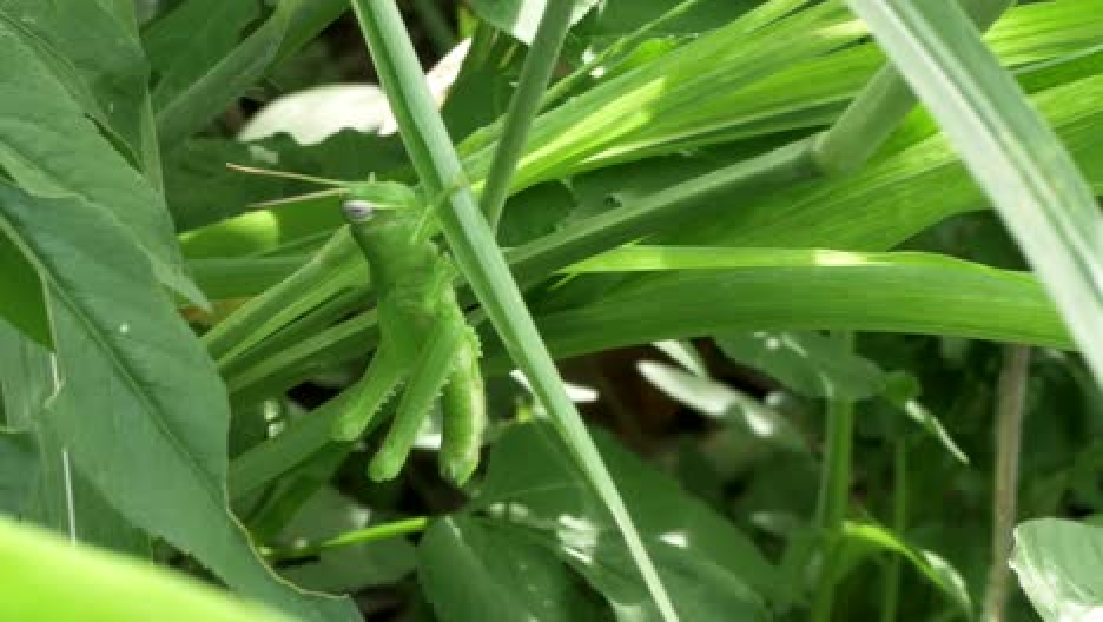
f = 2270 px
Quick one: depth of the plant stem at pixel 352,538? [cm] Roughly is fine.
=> 27 centimetres
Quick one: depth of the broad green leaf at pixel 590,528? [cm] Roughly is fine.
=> 26 centimetres
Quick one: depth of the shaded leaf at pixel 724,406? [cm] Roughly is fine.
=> 35 centimetres
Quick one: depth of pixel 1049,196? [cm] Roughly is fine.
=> 15 centimetres
